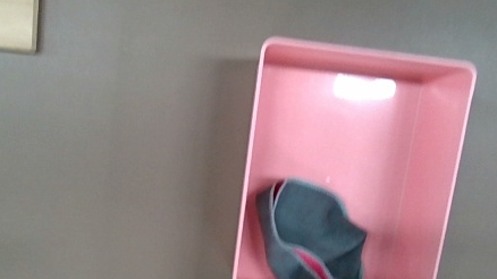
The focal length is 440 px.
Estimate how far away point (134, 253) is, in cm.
60.7
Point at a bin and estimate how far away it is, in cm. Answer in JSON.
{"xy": [443, 201], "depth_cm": 52.6}
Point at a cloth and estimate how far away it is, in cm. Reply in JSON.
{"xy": [310, 242], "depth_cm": 59.5}
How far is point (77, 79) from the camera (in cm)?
56.8
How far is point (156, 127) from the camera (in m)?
0.582
